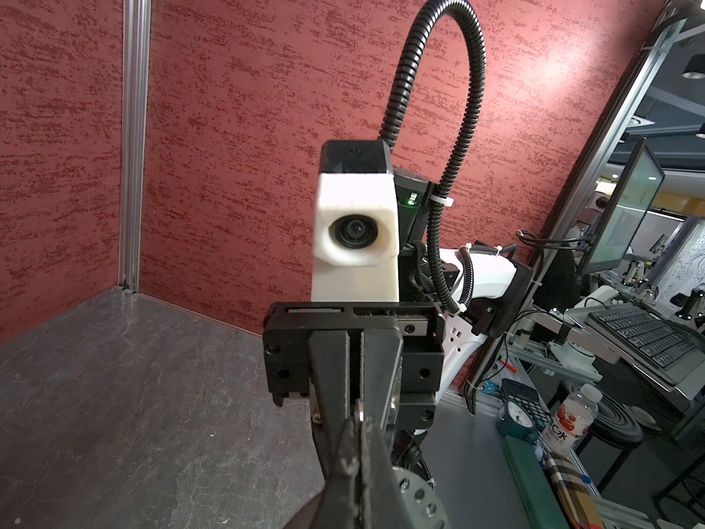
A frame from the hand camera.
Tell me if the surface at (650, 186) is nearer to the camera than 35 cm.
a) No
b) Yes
a
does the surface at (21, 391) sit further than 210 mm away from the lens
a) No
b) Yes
b
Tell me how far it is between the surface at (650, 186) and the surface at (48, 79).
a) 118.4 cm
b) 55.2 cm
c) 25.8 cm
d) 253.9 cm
a
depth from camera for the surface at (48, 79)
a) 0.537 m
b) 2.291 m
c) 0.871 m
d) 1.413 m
a
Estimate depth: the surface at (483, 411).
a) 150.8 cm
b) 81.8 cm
b
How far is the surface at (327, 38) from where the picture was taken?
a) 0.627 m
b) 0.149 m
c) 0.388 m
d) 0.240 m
a
